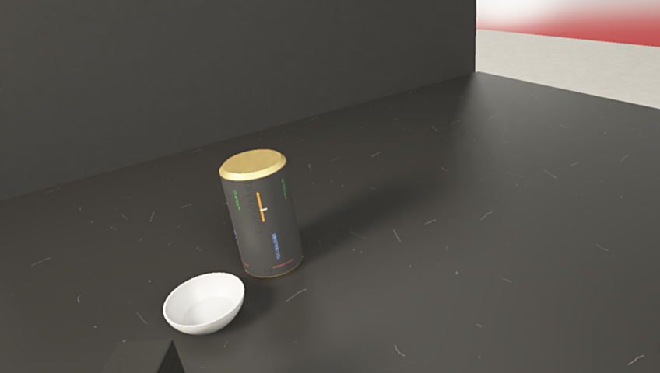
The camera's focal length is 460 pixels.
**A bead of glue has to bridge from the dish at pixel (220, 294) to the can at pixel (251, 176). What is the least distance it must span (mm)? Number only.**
25

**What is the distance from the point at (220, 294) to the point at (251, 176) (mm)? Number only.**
128

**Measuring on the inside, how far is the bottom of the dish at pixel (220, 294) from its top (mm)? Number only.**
20

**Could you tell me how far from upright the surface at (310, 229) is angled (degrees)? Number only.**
90

